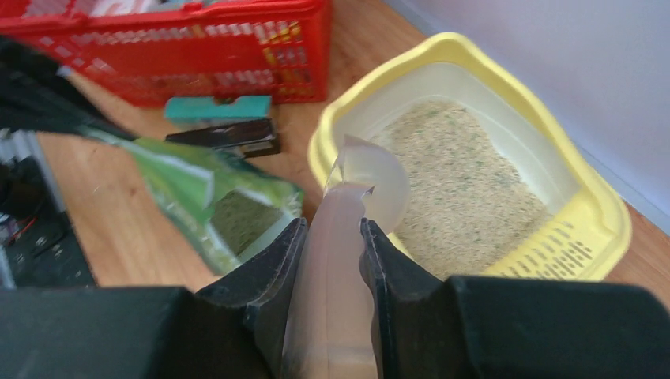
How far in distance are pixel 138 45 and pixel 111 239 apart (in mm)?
320

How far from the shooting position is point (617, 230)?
365 mm

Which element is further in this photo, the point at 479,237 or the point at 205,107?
the point at 205,107

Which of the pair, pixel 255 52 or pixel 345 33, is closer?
pixel 255 52

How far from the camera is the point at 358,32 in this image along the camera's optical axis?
0.643 meters

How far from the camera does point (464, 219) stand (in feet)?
1.596

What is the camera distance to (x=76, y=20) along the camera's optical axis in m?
0.409

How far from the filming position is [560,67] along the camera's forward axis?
18.63 inches

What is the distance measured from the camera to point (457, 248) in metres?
0.473

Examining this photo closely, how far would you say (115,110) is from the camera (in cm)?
66.1

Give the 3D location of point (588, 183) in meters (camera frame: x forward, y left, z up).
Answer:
(0.378, -0.289, 0.005)

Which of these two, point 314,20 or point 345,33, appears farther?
point 345,33

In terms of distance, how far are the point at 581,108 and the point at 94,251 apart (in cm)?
79.5

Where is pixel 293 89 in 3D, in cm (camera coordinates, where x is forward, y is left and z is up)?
(55.8, 6.3, 16.2)

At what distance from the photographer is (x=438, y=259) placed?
0.471m

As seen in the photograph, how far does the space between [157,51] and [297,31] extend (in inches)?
8.15

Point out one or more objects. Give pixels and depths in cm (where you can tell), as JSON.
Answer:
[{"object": "litter box", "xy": [608, 221], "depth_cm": 36.6}, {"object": "translucent scoop", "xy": [373, 183]}]

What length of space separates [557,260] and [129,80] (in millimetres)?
653
